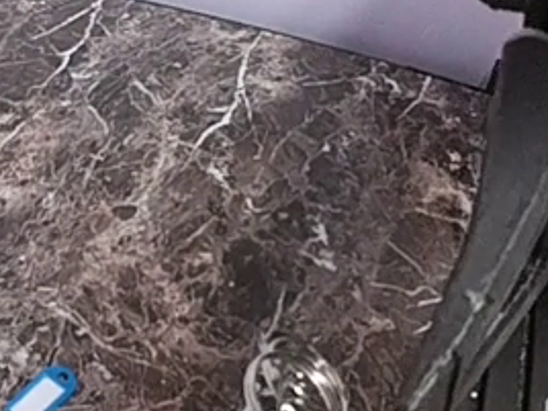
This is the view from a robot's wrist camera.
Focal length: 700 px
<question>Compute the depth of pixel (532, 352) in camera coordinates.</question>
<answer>I'd say 42.8cm.</answer>
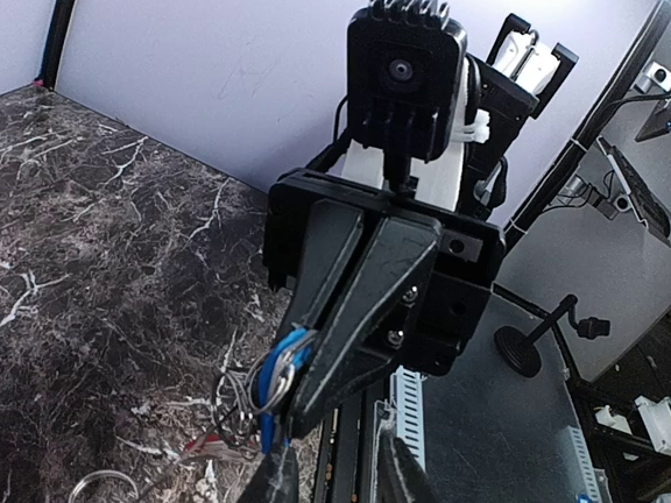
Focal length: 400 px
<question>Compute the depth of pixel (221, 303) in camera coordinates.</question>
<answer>I'd say 44.7cm.</answer>
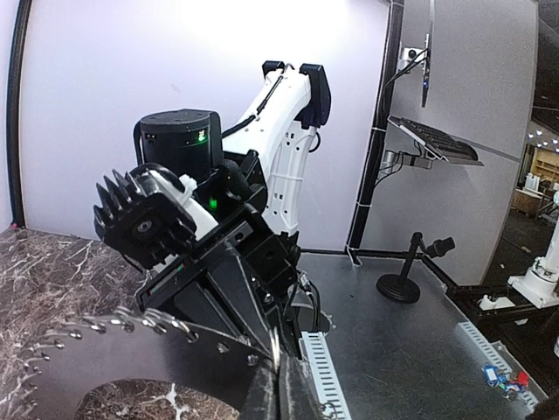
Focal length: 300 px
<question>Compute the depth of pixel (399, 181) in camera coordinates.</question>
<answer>I'd say 93.7cm.</answer>
